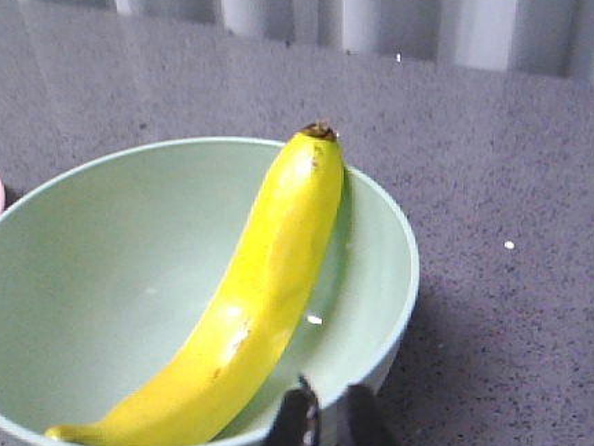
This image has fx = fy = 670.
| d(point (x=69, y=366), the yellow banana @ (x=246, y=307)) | 9.5cm |
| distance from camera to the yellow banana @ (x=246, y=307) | 31.3cm |
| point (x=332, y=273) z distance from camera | 34.8cm |
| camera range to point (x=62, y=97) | 62.2cm |
